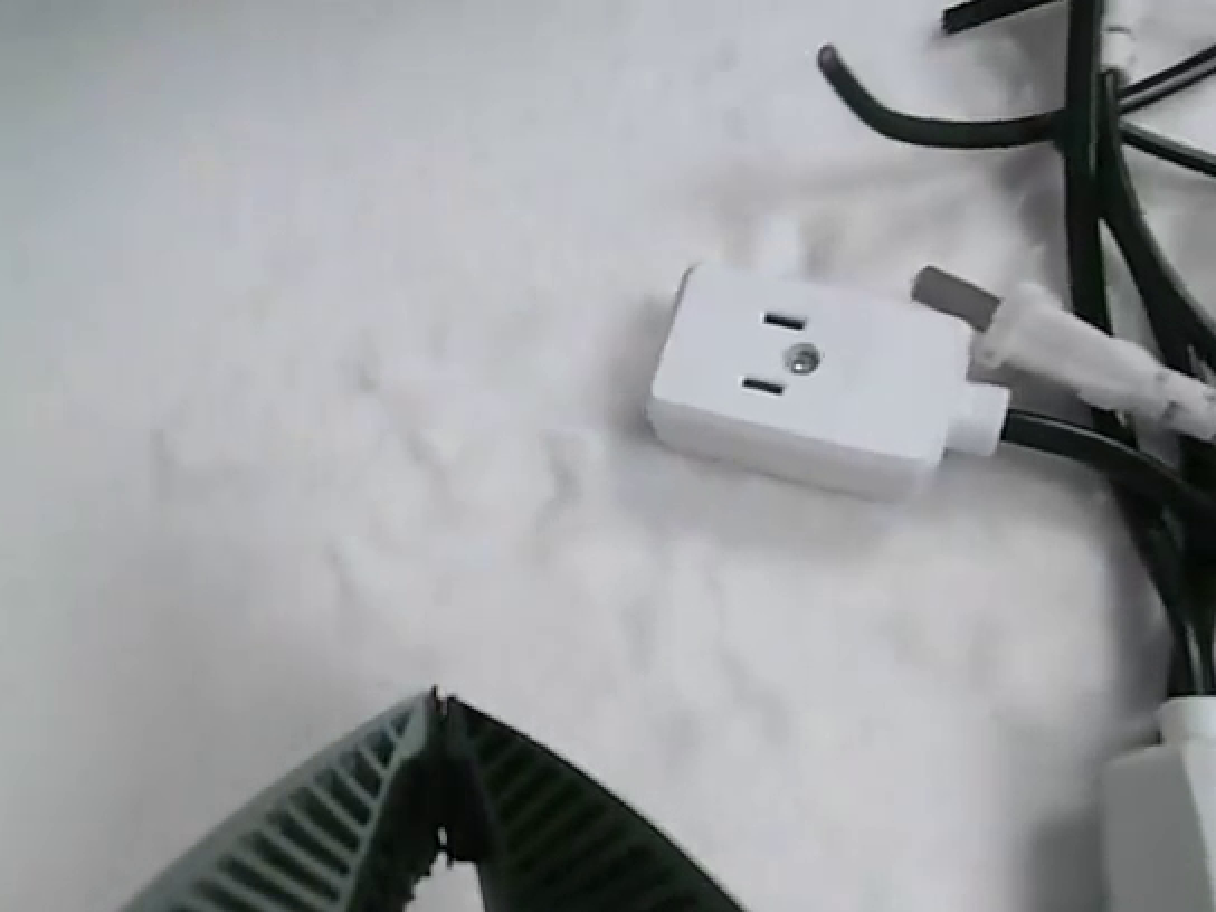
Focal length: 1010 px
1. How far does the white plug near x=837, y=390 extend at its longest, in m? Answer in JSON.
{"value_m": 0.056}
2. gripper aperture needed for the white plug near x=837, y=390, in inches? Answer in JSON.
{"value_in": 1.3}
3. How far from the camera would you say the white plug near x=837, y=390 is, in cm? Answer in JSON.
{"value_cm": 16.6}
